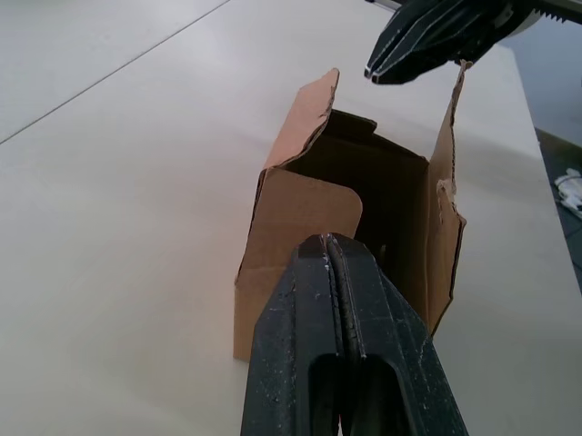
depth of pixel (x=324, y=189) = 10.6 centimetres
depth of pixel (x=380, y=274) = 7.2 centimetres
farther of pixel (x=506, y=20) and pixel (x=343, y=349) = Pixel (x=506, y=20)
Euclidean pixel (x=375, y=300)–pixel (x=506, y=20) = 16.8 centimetres
